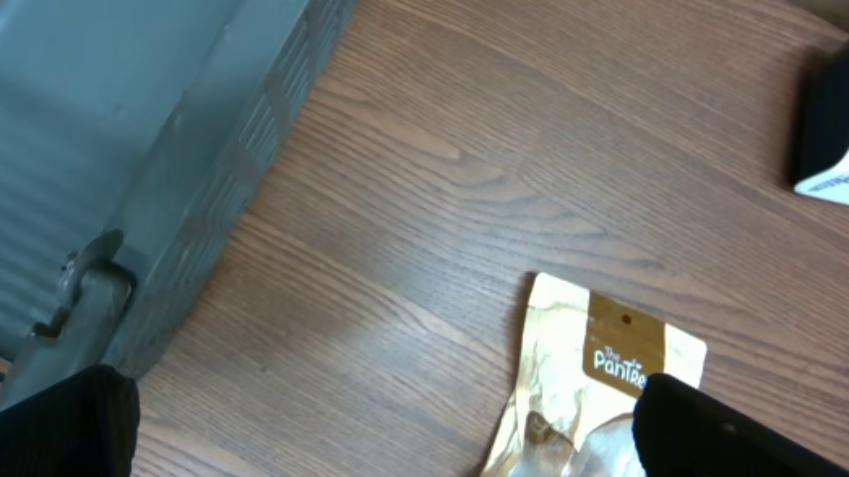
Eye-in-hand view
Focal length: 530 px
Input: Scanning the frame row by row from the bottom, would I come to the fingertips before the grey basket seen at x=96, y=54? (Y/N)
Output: Y
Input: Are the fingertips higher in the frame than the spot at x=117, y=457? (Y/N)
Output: Y
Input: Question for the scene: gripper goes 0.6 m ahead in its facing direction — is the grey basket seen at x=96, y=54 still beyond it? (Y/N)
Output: N
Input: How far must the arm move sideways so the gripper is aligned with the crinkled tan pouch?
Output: Right by 0.156 m
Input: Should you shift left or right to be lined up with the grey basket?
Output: Left
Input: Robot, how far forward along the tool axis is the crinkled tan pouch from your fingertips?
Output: 0.226 m
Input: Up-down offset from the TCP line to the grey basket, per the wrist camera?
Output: Up by 0.004 m
